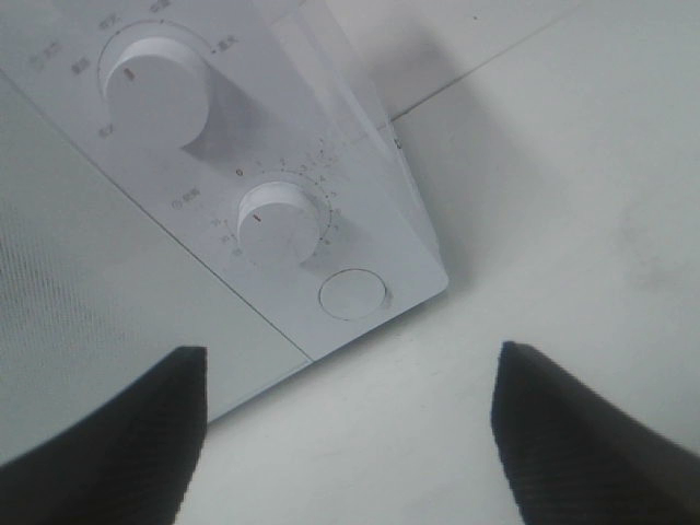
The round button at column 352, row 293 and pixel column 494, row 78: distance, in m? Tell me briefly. I'd say 0.26m.
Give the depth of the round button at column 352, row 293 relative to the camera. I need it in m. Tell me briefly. The camera is 0.29m from the round button at column 352, row 293.
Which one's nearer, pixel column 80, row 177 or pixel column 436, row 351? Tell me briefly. That would be pixel column 80, row 177.
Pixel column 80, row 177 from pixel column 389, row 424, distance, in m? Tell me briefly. Close to 0.18m.
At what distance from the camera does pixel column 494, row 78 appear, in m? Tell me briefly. Around 0.45m.
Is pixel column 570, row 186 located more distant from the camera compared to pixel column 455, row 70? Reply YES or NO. NO.
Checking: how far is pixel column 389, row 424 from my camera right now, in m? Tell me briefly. Its depth is about 0.28m.
